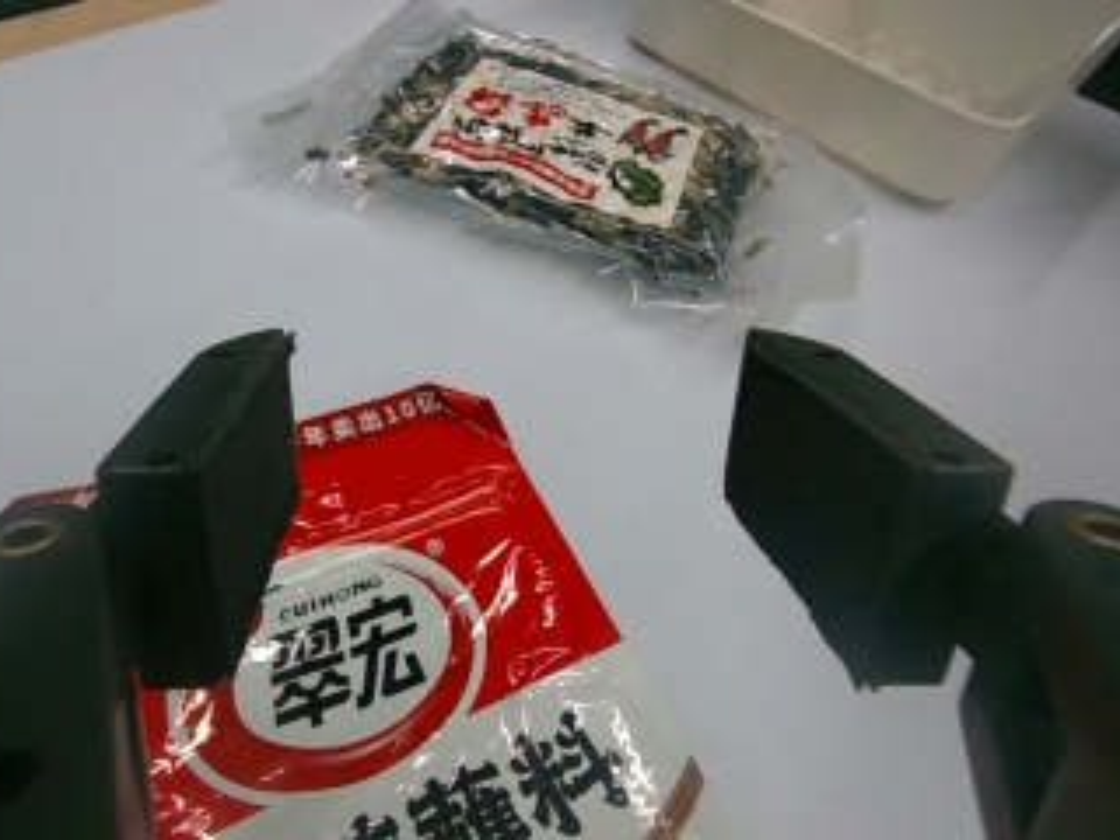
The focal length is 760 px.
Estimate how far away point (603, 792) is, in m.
0.19
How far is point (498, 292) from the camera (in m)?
0.31
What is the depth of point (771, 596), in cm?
24.2
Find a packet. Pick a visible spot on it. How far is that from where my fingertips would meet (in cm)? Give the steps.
Where the fingertips would meet: at (498, 387), depth ~ 10.8 cm
Packet: at (456, 113), depth ~ 35.9 cm
Ahead = object depth - fingertip depth = 35.9 - 10.8 = 25.1 cm
Right of the fingertips ~ -0.9 cm
Down from the fingertips ~ -14.1 cm
Distance = sqrt(ahead**2 + right**2 + down**2) = sqrt(25.1**2 + (-0.9)**2 + (-14.1)**2) = 28.8 cm
